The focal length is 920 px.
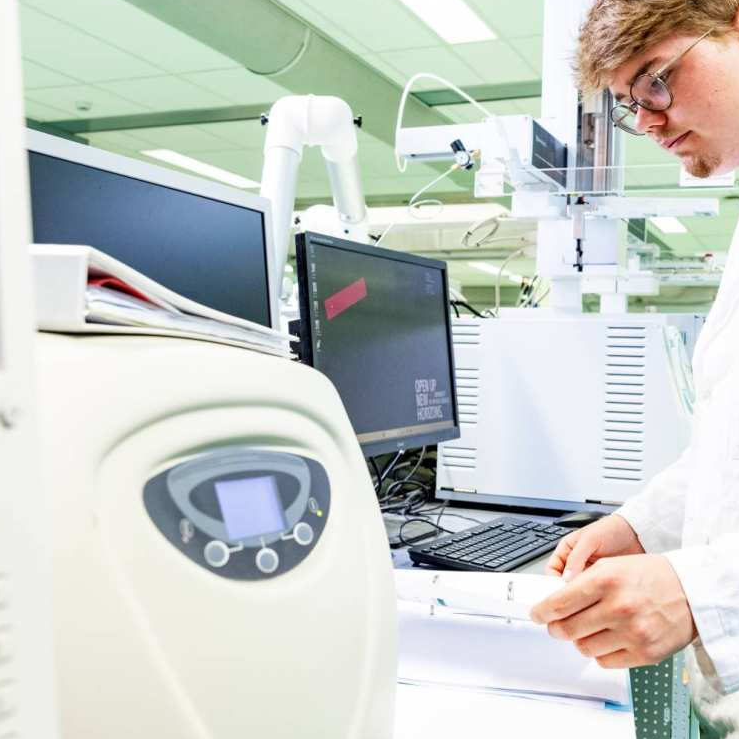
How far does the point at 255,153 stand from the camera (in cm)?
697

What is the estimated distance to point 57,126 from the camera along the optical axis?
6.52m

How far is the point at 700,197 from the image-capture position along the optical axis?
5.70 ft

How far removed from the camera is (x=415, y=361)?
1.69m

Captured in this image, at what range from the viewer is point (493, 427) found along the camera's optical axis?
1.92 meters

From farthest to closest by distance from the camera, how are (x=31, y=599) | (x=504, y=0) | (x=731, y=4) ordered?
(x=504, y=0), (x=731, y=4), (x=31, y=599)

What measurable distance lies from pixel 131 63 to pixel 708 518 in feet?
15.8

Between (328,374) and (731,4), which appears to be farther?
(328,374)

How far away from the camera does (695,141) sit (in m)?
1.11

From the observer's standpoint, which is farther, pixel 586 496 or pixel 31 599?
pixel 586 496

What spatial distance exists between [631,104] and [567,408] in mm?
820

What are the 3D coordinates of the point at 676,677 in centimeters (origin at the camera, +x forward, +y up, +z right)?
(135, -44, 44)

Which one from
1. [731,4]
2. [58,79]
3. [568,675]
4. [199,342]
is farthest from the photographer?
[58,79]

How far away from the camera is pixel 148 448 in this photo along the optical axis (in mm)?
470

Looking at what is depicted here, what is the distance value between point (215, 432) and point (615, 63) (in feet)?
2.63

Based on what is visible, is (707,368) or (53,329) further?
(707,368)

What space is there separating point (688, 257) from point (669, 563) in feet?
12.9

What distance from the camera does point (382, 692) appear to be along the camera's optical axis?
23.3 inches

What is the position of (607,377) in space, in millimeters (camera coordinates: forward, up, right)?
(1846, -15, 474)

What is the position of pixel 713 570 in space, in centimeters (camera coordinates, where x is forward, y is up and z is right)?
(80, -17, 29)

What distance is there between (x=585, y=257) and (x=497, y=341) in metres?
0.35

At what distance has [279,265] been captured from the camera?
1.43m

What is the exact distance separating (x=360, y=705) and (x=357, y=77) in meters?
4.81
